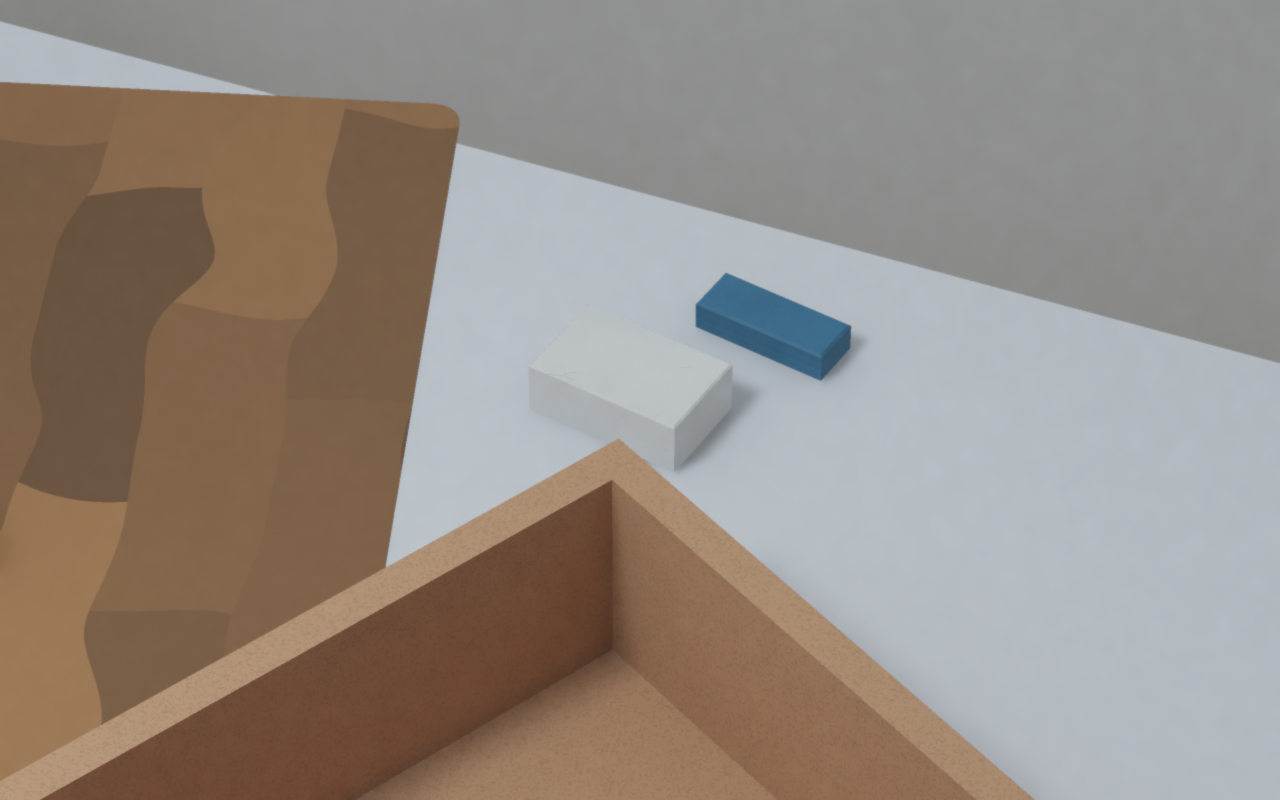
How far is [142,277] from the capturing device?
142.1 centimetres

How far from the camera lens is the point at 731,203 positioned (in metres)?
1.757

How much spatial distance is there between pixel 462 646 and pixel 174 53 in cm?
64.1

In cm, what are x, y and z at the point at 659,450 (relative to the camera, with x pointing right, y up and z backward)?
(0.6, -1.6, -135.0)

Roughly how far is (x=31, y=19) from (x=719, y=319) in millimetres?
555

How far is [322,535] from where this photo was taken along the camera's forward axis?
1.333 metres

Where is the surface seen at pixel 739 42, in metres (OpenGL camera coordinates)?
(0.040, 0.142, -1.698)

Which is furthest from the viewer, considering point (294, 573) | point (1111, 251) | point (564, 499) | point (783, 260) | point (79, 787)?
point (1111, 251)

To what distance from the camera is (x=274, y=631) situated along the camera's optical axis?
120.0cm

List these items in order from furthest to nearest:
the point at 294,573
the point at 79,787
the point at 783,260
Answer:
1. the point at 783,260
2. the point at 294,573
3. the point at 79,787

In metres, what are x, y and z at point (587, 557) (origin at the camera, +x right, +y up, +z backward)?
(-0.015, -0.046, -1.258)

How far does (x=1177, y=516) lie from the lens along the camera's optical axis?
134.0 cm

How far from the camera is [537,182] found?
145.7 cm

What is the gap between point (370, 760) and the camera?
1244 mm

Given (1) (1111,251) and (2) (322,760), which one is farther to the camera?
(1) (1111,251)

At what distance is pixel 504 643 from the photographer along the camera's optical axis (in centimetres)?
125.5

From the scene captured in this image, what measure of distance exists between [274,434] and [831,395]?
0.589 ft

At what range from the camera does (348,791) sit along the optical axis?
124.5 cm

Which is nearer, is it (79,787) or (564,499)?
(79,787)

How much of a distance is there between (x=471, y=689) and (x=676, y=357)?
0.157 meters

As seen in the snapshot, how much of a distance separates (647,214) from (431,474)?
0.143 meters

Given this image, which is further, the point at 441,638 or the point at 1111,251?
the point at 1111,251

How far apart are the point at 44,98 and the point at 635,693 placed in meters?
0.351
